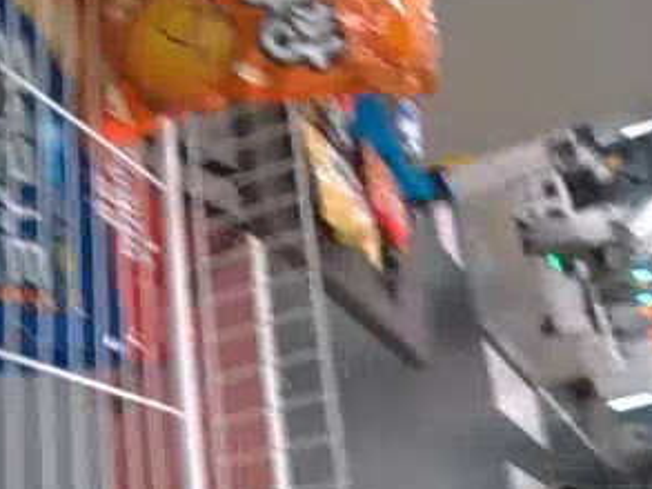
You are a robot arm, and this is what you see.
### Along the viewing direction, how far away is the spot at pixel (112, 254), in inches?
~22.5 in

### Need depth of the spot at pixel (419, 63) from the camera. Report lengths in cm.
~53.8 cm

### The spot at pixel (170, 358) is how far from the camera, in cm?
~58.1 cm

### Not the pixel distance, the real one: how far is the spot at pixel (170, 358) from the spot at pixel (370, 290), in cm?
~98.5 cm

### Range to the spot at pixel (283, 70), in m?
~0.535 m

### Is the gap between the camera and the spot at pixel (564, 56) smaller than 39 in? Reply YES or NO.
NO

